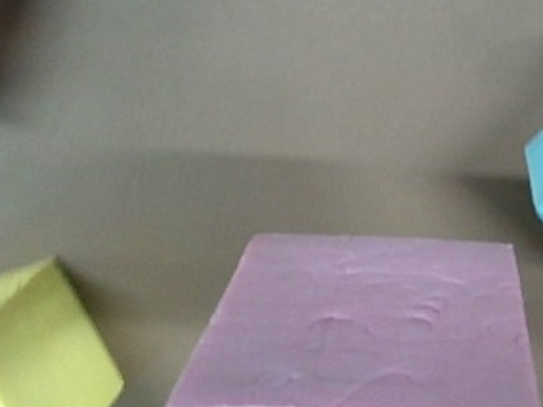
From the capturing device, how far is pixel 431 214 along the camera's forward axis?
0.881ft

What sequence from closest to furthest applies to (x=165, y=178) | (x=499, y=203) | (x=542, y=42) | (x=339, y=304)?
1. (x=339, y=304)
2. (x=542, y=42)
3. (x=499, y=203)
4. (x=165, y=178)

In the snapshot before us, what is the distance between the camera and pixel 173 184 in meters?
0.291

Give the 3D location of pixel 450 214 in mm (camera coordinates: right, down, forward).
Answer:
(66, 4, 267)

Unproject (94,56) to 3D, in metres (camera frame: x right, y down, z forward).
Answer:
(-0.061, -0.052, 0.280)

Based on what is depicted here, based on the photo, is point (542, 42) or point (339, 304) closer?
point (339, 304)

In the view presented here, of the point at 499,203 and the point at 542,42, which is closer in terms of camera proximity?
the point at 542,42

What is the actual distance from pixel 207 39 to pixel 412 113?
7.6cm

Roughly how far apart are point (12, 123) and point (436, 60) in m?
0.161

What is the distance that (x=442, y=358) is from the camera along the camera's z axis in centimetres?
12.5

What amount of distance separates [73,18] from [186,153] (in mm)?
60

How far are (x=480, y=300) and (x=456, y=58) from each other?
4.97 inches

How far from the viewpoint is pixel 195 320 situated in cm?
31.3

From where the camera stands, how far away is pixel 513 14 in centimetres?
23.5

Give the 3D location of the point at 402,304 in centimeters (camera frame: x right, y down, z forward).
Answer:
(2.6, 2.0, 14.2)

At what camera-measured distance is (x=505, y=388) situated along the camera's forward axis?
0.384ft

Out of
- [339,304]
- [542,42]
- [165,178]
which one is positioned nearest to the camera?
[339,304]

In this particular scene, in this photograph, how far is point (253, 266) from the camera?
0.161m

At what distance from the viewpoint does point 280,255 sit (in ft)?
0.542

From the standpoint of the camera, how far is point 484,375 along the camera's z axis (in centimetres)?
12.0

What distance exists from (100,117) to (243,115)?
0.054m
